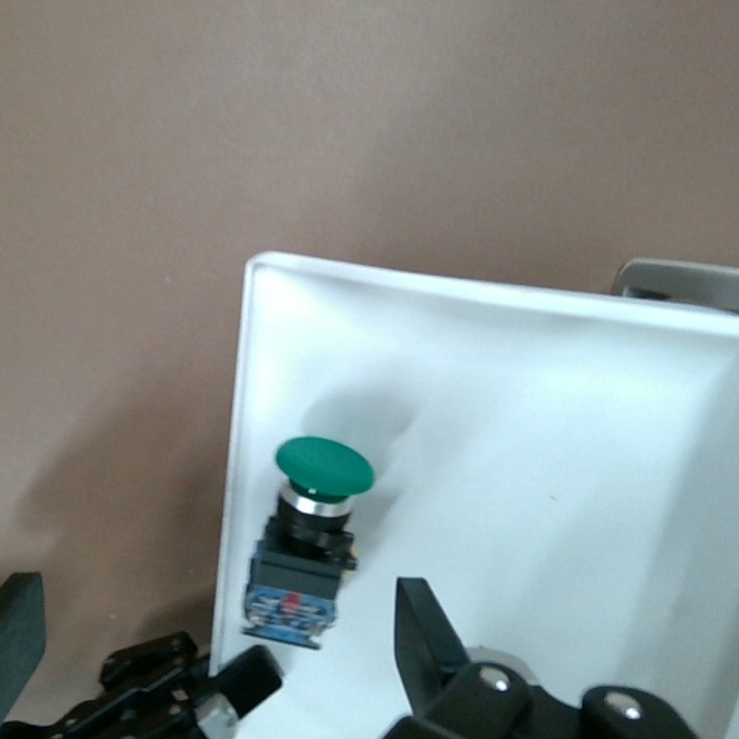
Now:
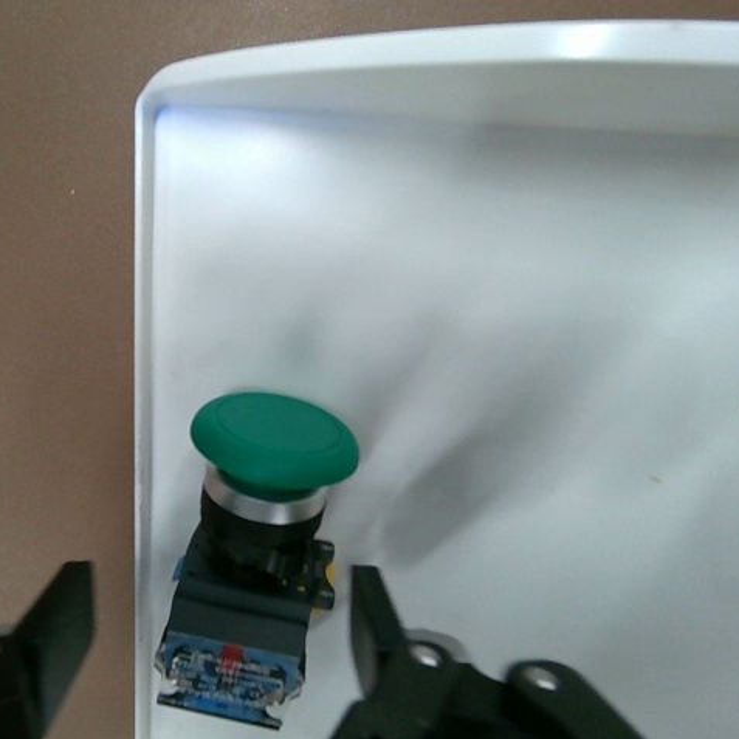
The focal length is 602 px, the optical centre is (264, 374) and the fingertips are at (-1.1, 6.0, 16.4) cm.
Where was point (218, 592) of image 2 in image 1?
[286, 559]
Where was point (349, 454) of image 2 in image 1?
[369, 477]
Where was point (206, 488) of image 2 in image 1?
[282, 493]
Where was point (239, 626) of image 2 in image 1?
[298, 581]
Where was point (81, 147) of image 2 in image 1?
[175, 250]
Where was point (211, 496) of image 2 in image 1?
[284, 498]
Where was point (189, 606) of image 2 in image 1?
[267, 568]
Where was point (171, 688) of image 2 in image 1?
[251, 623]
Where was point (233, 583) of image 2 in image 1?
[295, 553]
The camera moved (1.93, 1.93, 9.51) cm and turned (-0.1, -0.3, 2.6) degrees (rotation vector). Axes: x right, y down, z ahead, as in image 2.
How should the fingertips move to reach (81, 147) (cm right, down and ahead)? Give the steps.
In image 1: (175, 250)
Lens distortion: small
With the camera's turn undone = (175, 250) rotated by (0.1, 0.3, -2.6) degrees = (173, 253)
Shift in y = 253 - 147 = 106 px
Pixels from centre = 253 - 374 = -121 px
Depth = (focal length * move down - pixels from centre * move ahead) / shift = (602 * 1.93 - (-121) * 9.51) / 106 = (1161.86 - (-1150.71)) / 106 = 2312.57 / 106 = 21.8 cm
Right of the camera = (x - centre x) * depth / focal length = (81 - 264) * 21.8 / 602 = -6.6 cm
Down from the camera = (y - centre y) * depth / focal length = (147 - 374) * 21.8 / 602 = -8.2 cm
From the fingertips = (right, down, depth) - fingertips = (-6.6, -8.2, 21.8) - (-1.1, 6.0, 16.4) = (-5.5, -14.2, 5.4) cm
Would closing now pinch that exact spot? no
